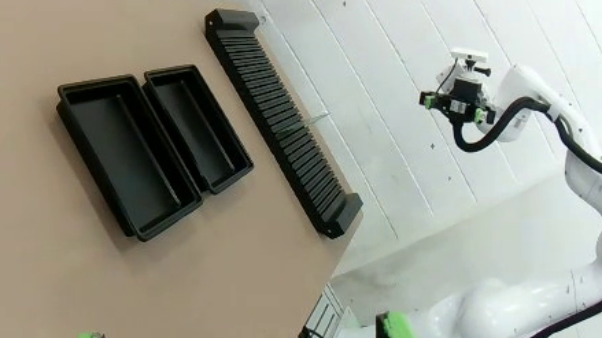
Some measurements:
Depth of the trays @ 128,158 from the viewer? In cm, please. 58.3 cm
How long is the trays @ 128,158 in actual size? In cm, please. 19.1 cm
